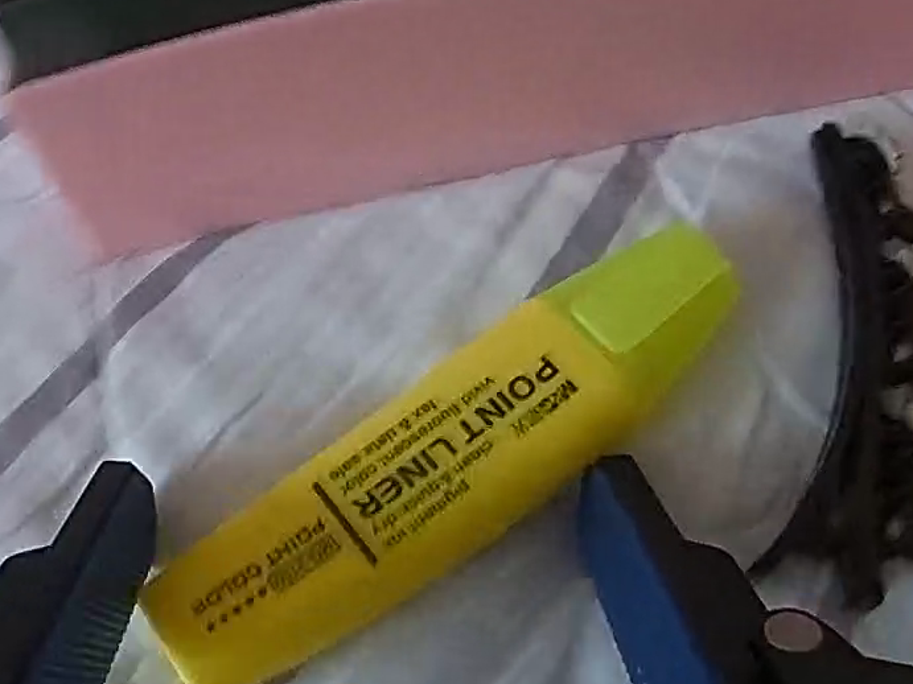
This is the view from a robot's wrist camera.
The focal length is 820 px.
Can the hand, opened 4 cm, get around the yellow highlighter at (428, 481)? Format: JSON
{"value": true}

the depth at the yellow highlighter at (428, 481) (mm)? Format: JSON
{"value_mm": 105}

